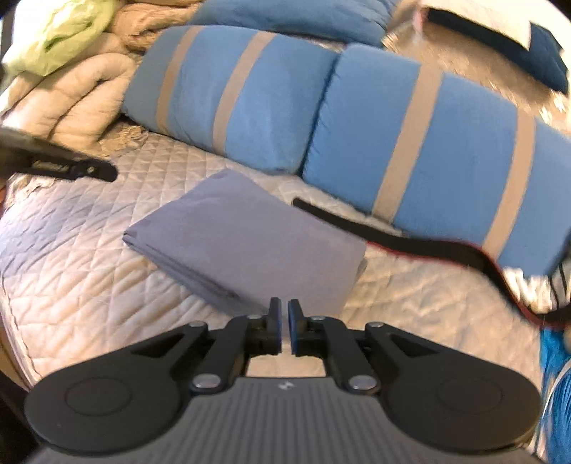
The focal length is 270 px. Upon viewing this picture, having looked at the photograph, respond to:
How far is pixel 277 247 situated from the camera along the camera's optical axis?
12.74 inches

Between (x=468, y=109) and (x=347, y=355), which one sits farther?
(x=468, y=109)

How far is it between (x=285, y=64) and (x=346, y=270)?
448 millimetres

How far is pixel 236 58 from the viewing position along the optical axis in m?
0.489

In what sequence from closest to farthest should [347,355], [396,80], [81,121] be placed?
[347,355]
[396,80]
[81,121]

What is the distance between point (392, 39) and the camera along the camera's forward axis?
43.3cm

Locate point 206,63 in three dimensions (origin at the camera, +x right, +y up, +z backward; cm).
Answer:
(-18.3, 41.9, -50.5)

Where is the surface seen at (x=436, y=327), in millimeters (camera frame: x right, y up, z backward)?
(198, -112, -290)

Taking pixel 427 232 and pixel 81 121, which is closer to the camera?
pixel 427 232

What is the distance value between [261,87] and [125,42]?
0.517 m

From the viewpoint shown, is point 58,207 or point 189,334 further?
point 58,207

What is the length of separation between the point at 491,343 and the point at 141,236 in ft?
1.634

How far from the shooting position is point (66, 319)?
0.678 ft

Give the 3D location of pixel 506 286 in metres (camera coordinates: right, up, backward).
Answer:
(0.382, -0.078, -0.333)

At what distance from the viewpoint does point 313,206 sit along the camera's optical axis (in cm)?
45.4

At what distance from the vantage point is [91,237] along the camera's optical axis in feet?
1.024

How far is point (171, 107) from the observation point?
56.0 cm

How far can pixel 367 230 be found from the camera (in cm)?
43.2

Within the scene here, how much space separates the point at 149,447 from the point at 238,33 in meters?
0.700

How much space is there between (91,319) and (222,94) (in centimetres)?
50.7

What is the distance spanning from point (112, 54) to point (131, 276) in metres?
0.671

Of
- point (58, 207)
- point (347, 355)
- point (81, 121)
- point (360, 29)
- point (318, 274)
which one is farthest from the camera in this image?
point (81, 121)

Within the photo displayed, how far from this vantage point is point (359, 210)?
49.1cm
